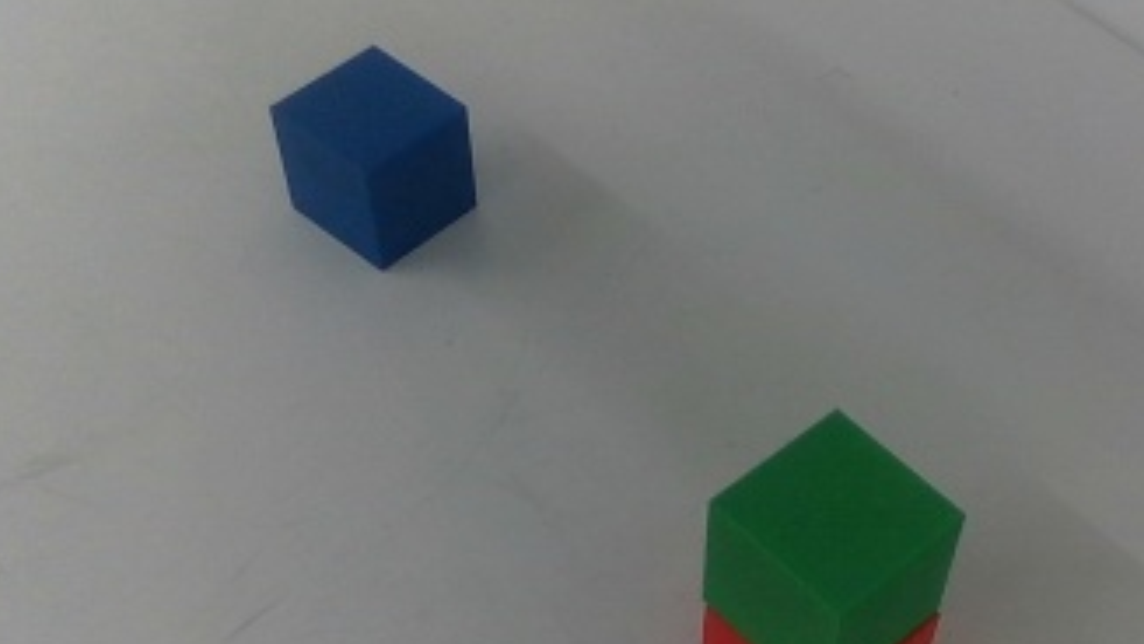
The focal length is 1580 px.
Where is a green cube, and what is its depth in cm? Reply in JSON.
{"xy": [834, 530], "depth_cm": 41.5}
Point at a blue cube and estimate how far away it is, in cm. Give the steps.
Pixel: (376, 145)
Edges: (327, 78), (432, 236)
Size in pixels = √((432 - 327)² + (236 - 78)²) = 190 px
Physical size ≈ 6.7 cm
Distance from the camera = focal length · physical size / size in pixels = 1580 · 6.7 / 190 = 55.7 cm
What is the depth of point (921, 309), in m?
0.60
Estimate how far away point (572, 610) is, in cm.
51.7
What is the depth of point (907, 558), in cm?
41.4
